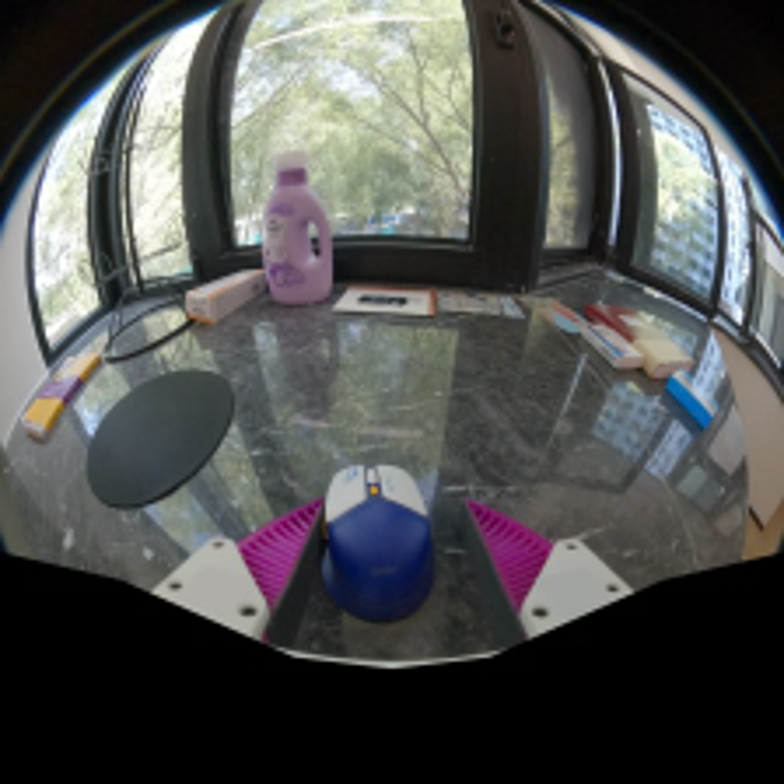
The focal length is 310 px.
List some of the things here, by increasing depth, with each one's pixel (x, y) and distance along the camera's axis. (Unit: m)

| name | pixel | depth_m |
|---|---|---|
| black round mouse pad | [159, 435] | 0.245 |
| yellow box | [211, 302] | 0.434 |
| purple detergent bottle | [295, 274] | 0.467 |
| white card | [358, 299] | 0.506 |

